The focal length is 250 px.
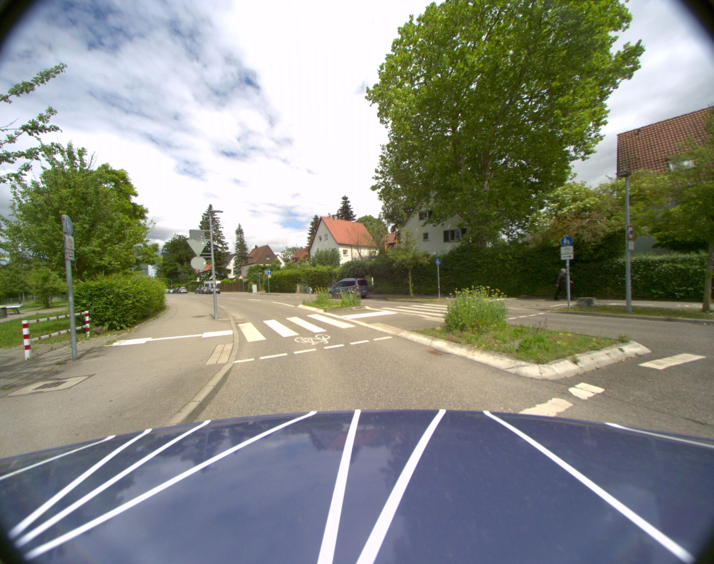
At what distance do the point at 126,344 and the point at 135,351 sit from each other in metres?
1.48

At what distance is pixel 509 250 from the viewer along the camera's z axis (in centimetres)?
1607

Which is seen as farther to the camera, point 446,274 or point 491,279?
point 446,274

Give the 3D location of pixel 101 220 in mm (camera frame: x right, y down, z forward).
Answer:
(-10468, -2612, 10200)

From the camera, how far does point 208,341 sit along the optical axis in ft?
26.3

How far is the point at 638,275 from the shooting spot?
40.0 feet

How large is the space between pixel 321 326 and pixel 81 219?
9455 mm

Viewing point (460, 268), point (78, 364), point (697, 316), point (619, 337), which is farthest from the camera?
point (460, 268)

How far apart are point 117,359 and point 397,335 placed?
7360 mm

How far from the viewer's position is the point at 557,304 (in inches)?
522

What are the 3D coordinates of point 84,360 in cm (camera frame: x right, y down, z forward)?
(-677, 186, 619)

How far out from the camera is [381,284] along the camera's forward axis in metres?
23.5

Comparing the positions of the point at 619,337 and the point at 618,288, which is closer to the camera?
the point at 619,337

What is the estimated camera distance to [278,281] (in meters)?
36.9

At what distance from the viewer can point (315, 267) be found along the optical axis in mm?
37354

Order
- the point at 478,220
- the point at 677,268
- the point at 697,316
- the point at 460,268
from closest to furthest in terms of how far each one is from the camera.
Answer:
the point at 697,316
the point at 677,268
the point at 478,220
the point at 460,268

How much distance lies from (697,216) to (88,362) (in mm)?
17646

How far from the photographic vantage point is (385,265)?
2258 centimetres

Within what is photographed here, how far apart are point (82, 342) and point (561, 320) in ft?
55.5

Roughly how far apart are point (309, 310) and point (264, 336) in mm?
5494

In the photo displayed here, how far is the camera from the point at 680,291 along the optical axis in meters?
11.3

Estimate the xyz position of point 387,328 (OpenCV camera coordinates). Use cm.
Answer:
(99, 153, 869)

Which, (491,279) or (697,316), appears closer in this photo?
(697,316)
